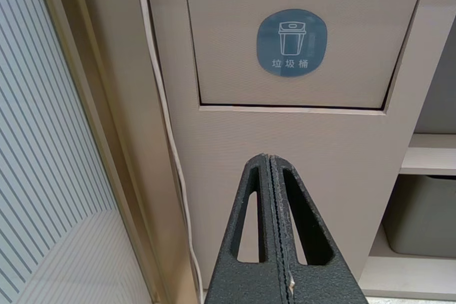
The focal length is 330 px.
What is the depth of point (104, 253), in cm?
52.0
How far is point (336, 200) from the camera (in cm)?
65.0
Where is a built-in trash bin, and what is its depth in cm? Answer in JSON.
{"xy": [447, 211], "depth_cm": 79.9}
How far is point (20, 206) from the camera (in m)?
0.332
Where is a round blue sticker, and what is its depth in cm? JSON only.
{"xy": [292, 31], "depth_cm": 45.7}
